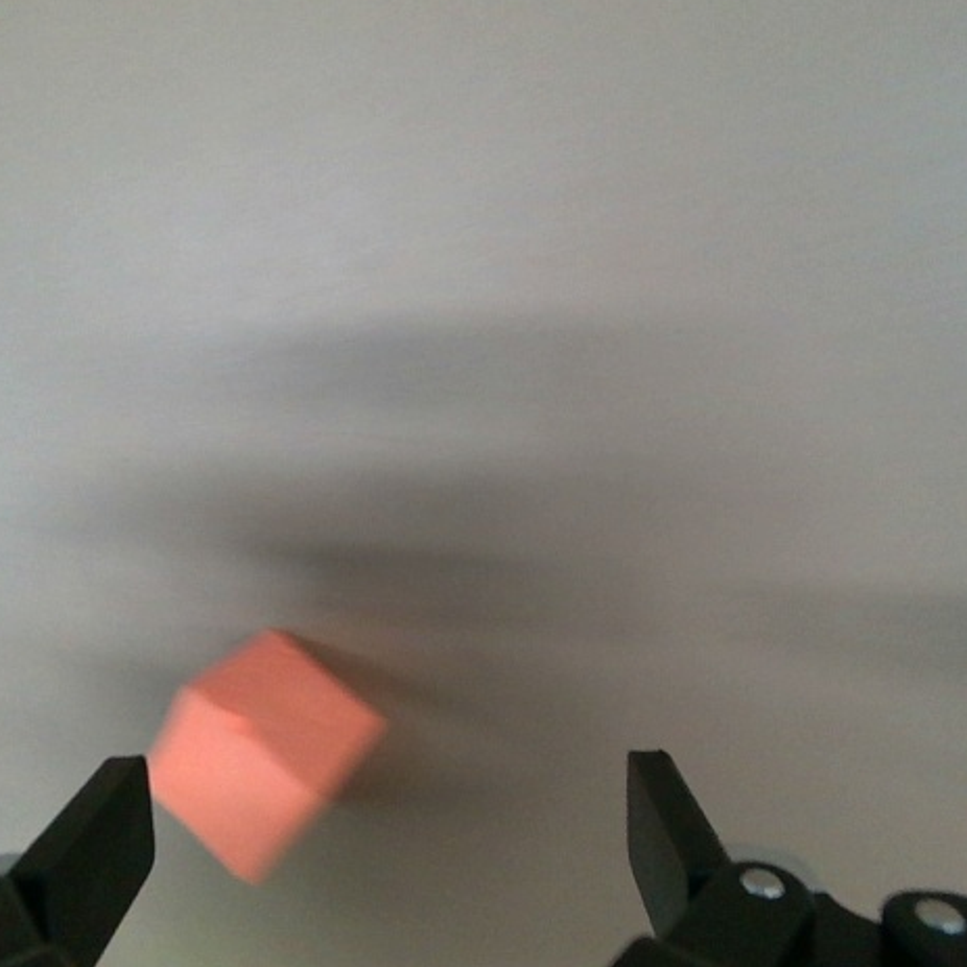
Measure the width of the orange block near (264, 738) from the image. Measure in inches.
3 in
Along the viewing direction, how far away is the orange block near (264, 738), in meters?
0.30 m
